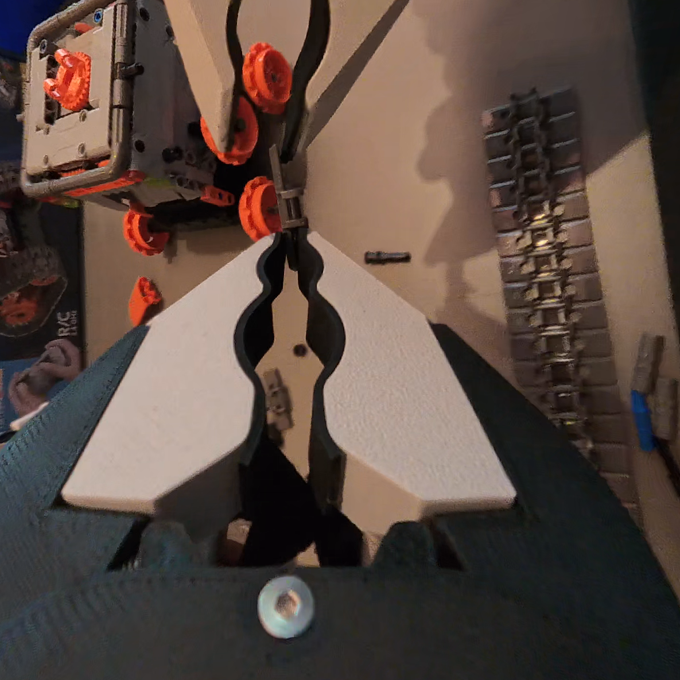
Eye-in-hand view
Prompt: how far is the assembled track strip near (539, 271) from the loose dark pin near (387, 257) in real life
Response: 74 mm.

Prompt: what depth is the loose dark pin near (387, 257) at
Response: 252 mm.

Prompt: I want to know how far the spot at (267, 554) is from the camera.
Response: 306 mm.

